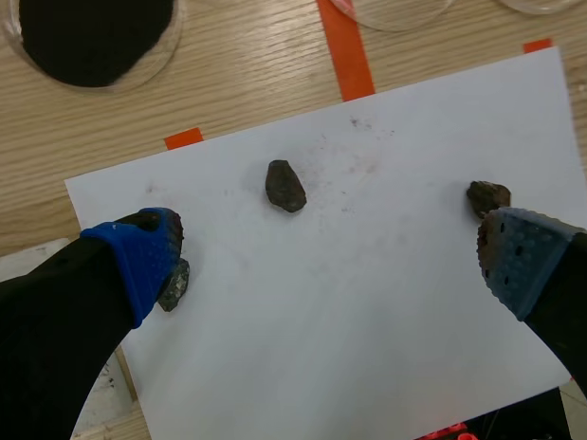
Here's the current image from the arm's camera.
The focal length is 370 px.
**Tell me the distance from the camera to point (80,30). Measure in m. Round it.**
0.20 m

**Please estimate how far the white paper sheet at (372,305) lies from point (189,221). Measure in m. Round it.**
0.12 m

**Is point (128,240) or point (396,175) the nearer one?**
point (128,240)

**Please report the distance between the lens and point (45,30). Measure in m. Round it.**
0.19 m

**how far is point (45,30) from point (331,412) in real life
Measure in m. Round it.**
0.26 m

**How far into the scene is the white paper sheet at (372,305), counting from the camera? Measure in m. Round it.**
0.22 m

**Say whether point (331,412) is located less than 0.09 m from the camera that shot this.**
nope

**depth of point (189,221)
Measure in m. Round it.**
0.21 m

